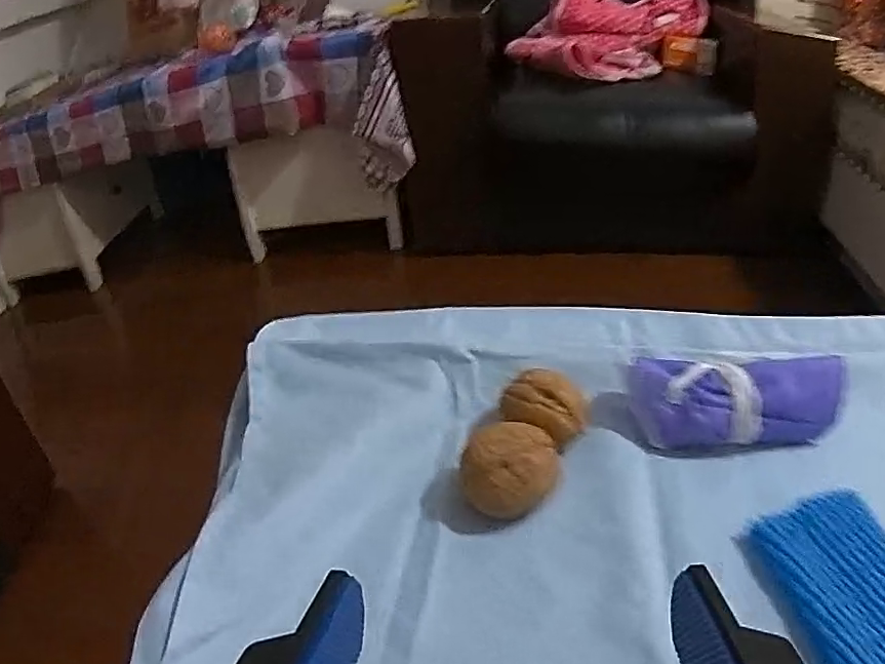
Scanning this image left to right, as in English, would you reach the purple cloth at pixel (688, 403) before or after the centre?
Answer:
after
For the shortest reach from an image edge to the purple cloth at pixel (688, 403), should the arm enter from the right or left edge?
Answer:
right
